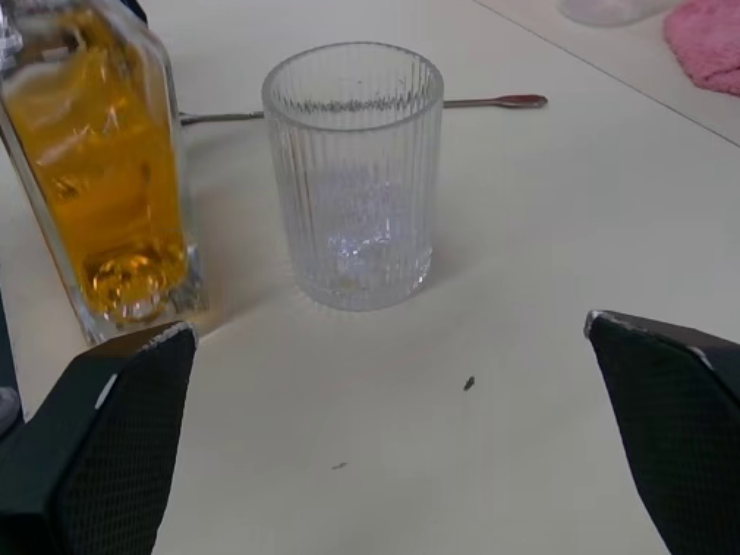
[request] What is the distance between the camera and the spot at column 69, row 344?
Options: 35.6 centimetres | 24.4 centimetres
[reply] 24.4 centimetres
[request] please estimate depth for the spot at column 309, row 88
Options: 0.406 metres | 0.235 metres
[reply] 0.235 metres
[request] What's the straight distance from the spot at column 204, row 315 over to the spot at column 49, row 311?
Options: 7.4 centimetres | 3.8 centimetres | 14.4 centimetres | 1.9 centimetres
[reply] 7.4 centimetres
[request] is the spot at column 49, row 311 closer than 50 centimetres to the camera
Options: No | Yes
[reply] Yes
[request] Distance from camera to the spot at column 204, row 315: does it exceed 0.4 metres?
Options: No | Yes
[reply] No
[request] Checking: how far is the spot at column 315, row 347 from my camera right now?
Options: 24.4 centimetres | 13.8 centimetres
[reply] 24.4 centimetres
